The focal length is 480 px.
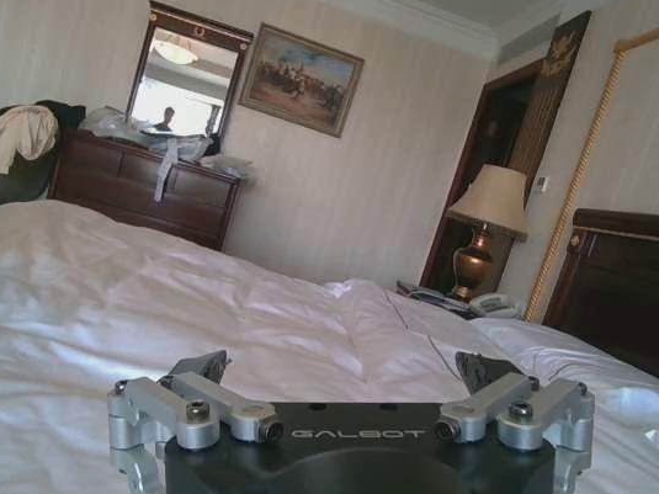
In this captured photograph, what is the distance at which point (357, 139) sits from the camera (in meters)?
3.76

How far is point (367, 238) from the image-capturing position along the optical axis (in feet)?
12.73

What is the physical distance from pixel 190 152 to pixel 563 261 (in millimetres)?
2325

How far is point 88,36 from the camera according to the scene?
11.193 feet

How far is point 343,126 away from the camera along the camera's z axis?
3730 millimetres

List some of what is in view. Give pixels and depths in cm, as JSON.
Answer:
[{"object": "white sheets", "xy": [115, 308], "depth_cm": 88.2}]

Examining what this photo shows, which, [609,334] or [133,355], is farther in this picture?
[609,334]

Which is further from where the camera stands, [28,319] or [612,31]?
[612,31]

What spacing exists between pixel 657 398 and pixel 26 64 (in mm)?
4068

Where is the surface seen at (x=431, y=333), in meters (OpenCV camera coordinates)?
(0.275, 0.233, 1.307)

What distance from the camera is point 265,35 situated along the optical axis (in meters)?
3.57

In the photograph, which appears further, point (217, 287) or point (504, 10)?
point (504, 10)

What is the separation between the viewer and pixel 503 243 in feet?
9.00

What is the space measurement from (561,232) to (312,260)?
197.6 centimetres

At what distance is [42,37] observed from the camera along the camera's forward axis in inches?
132.82

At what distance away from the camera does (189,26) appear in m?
3.45

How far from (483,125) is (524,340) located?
8.207 feet

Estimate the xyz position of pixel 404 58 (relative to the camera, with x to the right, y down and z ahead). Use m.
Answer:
(0.576, -1.453, 3.723)
